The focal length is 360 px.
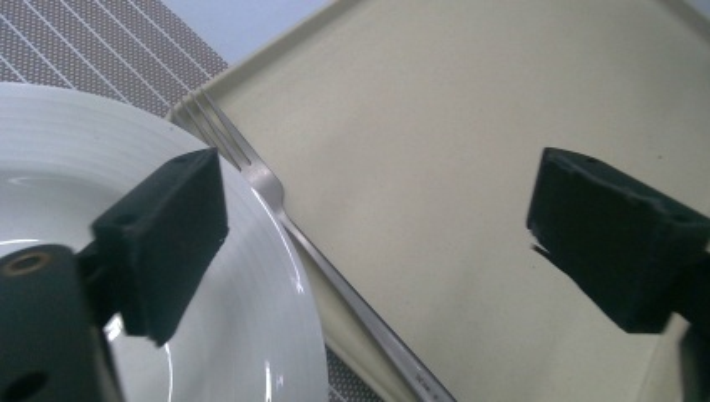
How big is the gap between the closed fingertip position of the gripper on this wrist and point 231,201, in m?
0.060

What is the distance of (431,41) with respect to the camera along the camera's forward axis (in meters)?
0.227

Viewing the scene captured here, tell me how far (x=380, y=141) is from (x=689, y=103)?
25.2 cm

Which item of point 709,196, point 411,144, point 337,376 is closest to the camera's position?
point 337,376

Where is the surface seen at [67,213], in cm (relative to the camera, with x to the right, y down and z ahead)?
(-11.0, 0.5, 13.8)

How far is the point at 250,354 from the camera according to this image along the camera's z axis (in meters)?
0.126

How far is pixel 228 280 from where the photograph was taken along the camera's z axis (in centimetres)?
13.2

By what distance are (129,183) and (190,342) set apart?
64mm

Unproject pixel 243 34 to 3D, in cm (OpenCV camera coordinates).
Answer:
(-6.2, -9.2, 20.0)

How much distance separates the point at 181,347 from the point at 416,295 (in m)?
0.101

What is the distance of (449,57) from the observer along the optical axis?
0.226 m

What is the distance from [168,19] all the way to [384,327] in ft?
0.634

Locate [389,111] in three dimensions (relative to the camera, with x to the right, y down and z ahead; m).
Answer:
(0.019, -0.050, 0.202)

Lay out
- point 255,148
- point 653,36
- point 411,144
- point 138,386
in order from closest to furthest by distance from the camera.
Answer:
1. point 138,386
2. point 255,148
3. point 411,144
4. point 653,36

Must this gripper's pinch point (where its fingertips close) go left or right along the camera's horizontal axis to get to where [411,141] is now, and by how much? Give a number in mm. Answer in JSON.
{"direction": "right", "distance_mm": 26}

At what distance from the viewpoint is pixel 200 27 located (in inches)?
7.70

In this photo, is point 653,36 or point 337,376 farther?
point 653,36

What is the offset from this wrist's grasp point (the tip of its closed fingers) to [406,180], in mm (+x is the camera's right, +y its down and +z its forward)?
(22, -6, 82)

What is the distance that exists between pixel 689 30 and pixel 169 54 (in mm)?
395

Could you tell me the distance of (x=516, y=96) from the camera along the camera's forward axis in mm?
229

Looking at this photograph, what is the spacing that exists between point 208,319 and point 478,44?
22.3 cm

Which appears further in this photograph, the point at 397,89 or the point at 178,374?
the point at 397,89

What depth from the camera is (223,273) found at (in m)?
0.133

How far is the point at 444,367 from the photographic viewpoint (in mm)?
164

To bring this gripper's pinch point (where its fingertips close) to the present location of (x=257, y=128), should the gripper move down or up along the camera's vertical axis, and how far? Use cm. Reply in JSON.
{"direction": "up", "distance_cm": 3.2}

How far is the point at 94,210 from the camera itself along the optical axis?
13.9 cm

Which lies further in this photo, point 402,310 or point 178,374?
point 402,310
